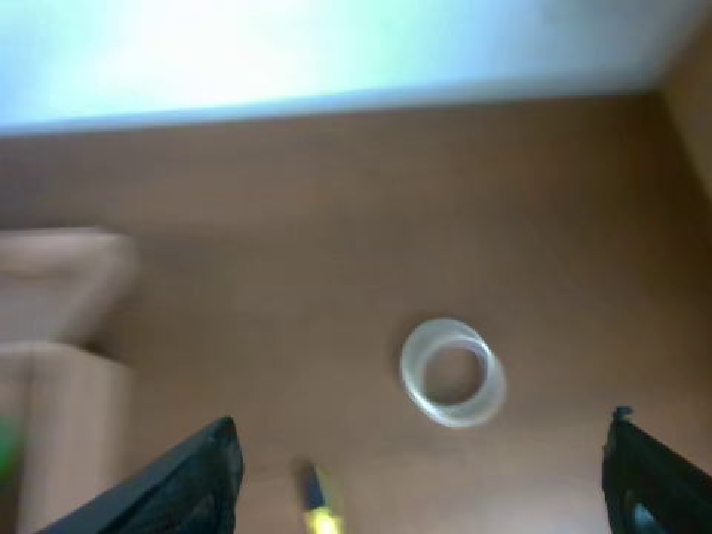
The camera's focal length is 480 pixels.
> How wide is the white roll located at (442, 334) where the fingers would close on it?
0.094 m
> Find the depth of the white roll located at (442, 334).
0.500 m
